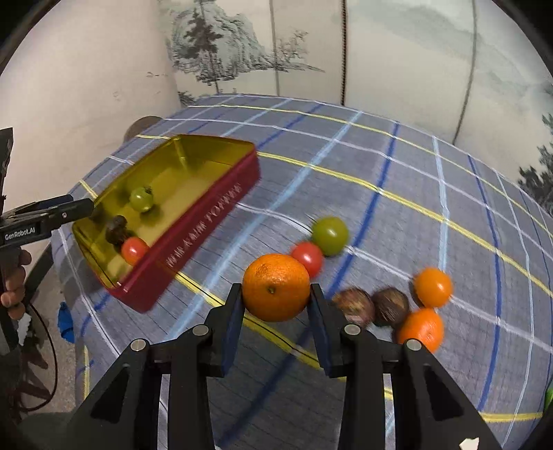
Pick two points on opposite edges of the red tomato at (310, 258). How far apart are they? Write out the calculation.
Actual size: about 2.9 cm
Edges: (298, 244), (321, 270)
Apparent size = sqrt((321 - 298)^2 + (270 - 244)^2) = 35 px
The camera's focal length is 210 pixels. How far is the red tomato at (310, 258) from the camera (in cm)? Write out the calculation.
Depth = focal length * actual size / apparent size = 210 * 2.9 / 35 = 17.4 cm
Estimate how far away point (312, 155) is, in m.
0.313
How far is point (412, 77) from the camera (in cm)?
48.7
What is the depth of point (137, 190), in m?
0.242
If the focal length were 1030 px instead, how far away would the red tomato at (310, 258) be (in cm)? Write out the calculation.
Depth = focal length * actual size / apparent size = 1030 * 2.9 / 35 = 85.3 cm
